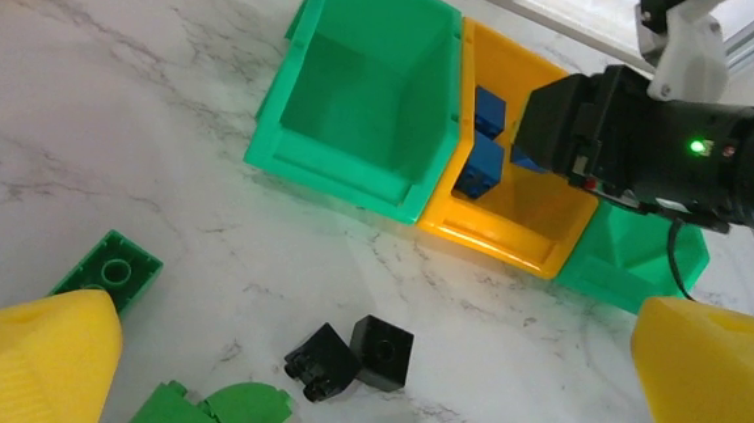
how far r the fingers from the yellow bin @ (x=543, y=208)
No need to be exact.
approximately 0.33 m
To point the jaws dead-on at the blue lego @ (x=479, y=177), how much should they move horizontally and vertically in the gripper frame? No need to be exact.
0.08 m to the right / 0.13 m down
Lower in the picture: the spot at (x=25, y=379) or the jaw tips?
the spot at (x=25, y=379)
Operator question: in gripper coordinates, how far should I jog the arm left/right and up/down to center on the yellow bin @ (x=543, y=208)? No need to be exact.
0.13 m to the right / 0.16 m down
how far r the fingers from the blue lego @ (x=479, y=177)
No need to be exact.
approximately 0.31 m
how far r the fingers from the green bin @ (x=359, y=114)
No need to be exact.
approximately 0.32 m
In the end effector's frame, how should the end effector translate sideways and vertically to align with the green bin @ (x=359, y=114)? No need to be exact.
0.02 m to the left / 0.10 m down
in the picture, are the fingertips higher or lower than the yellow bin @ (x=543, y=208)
lower
